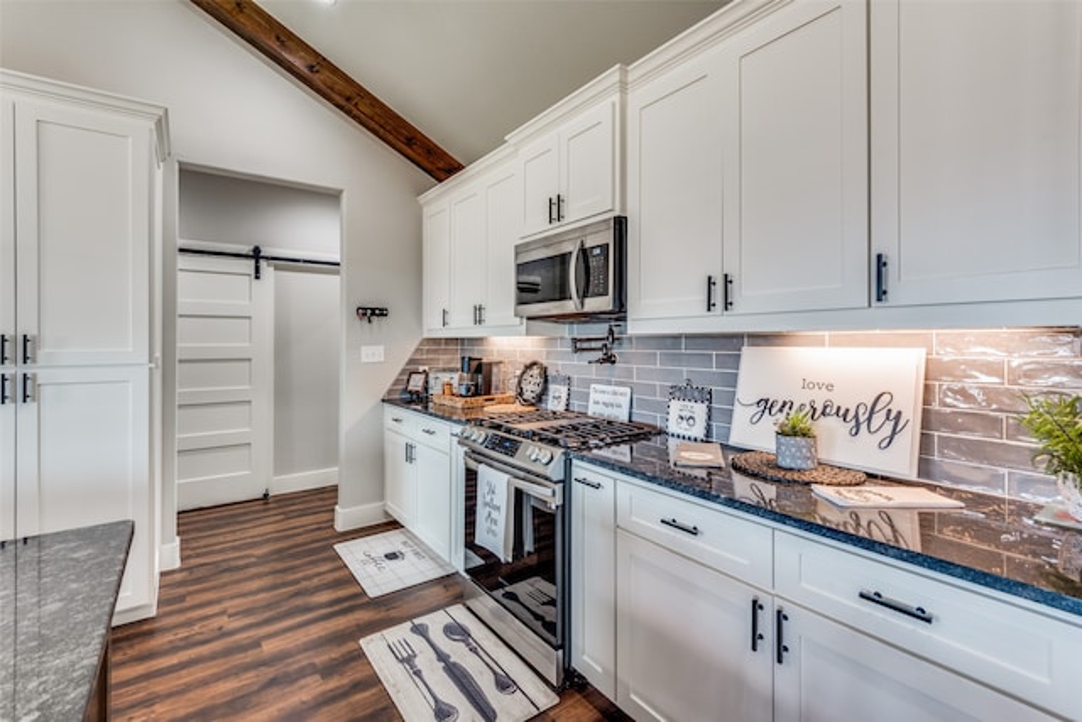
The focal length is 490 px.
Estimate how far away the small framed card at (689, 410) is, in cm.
217.6
